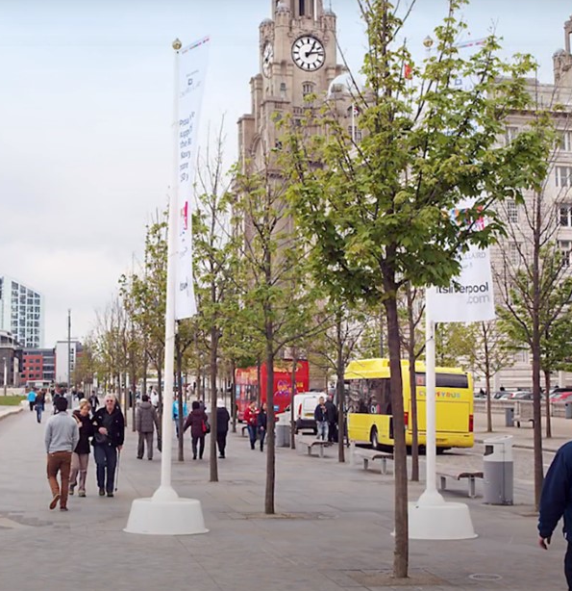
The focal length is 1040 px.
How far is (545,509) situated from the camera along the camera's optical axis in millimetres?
6768

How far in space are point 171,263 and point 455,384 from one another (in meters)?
19.5

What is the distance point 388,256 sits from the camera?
435 inches

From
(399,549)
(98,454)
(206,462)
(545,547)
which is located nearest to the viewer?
(545,547)

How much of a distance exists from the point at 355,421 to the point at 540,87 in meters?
48.0

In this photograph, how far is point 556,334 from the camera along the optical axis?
140 ft

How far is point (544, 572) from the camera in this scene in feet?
37.1

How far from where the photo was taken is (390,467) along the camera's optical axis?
27234mm

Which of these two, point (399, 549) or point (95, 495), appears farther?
point (95, 495)

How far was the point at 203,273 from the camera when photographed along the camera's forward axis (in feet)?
77.0

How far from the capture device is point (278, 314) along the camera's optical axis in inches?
708

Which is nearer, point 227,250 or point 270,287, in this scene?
point 270,287

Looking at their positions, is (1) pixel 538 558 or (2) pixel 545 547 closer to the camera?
(2) pixel 545 547

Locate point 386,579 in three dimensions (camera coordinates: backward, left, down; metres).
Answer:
(-10.51, -1.02, 2.87)

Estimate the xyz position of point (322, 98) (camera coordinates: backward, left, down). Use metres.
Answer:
(-13.57, -0.48, -2.57)

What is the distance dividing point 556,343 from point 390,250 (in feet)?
111

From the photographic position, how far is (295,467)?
1078 inches

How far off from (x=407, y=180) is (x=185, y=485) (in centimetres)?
1147

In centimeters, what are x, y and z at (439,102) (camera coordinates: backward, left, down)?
(-1100, -163, -204)

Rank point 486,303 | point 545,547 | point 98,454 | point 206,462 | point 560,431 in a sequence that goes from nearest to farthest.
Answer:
point 545,547
point 486,303
point 98,454
point 206,462
point 560,431

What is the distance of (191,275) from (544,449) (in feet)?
79.7

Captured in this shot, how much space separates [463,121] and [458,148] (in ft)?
1.47

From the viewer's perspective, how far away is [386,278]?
36.6 ft
